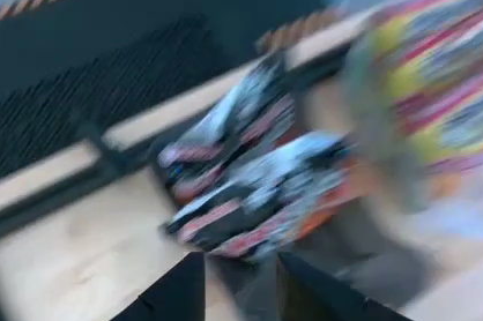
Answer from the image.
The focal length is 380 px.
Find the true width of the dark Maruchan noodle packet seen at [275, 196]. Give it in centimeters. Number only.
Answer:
6.0
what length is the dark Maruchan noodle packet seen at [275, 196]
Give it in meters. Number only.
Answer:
0.117
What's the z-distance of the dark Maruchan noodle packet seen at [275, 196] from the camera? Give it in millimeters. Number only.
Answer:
239
